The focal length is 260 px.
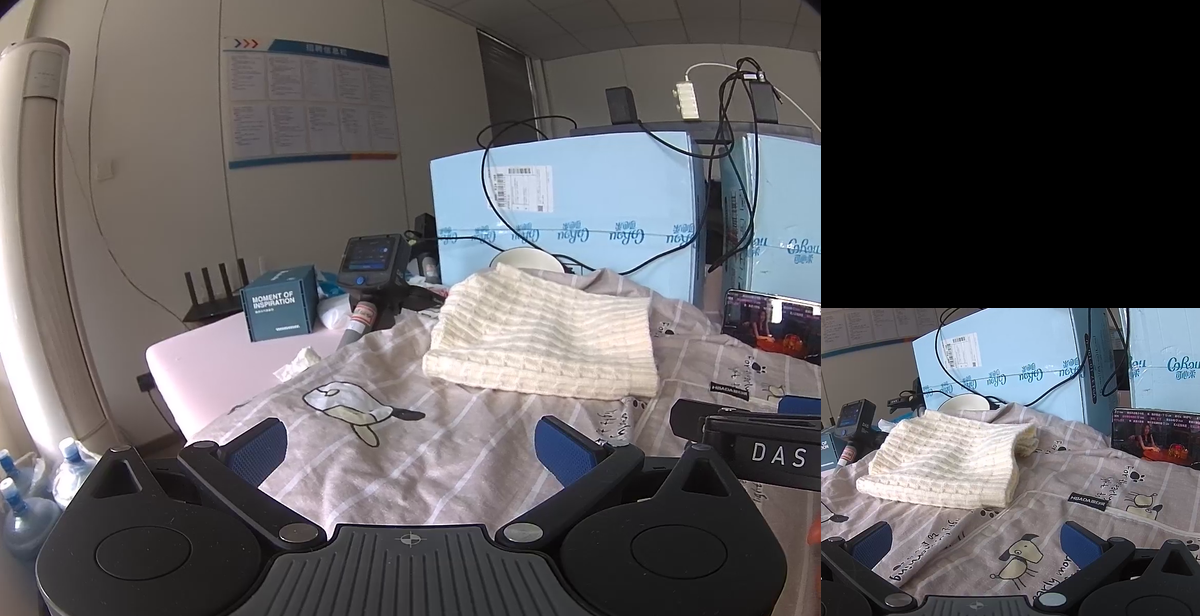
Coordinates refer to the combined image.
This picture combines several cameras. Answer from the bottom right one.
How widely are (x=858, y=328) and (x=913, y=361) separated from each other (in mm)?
579

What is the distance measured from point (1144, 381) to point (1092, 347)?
12.2cm

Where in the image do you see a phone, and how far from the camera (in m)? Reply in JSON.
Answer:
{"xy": [1164, 440], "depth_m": 0.315}

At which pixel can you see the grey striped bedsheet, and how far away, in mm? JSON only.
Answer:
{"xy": [1141, 508], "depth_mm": 246}

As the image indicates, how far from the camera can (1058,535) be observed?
23.4cm

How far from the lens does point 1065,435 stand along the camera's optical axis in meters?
0.397

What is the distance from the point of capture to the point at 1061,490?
303 millimetres

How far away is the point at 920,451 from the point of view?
1.271ft

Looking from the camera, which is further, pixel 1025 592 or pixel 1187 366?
pixel 1187 366

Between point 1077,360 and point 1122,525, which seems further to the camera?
point 1077,360

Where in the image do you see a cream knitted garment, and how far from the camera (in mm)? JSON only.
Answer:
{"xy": [945, 466], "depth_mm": 345}

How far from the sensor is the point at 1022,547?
0.225 metres

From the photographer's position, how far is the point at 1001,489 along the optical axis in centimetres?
28.3

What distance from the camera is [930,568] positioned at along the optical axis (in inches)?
7.89

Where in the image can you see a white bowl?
(964, 403)

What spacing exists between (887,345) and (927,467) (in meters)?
1.960

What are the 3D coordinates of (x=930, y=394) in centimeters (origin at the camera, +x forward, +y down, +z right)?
(66.3, -18.0, -21.1)

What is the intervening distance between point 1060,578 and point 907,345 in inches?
88.71

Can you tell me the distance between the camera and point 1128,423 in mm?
350

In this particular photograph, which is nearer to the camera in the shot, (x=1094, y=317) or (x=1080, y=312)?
(x=1080, y=312)

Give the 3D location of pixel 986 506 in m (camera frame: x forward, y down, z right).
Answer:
(0.286, 0.049, -0.026)
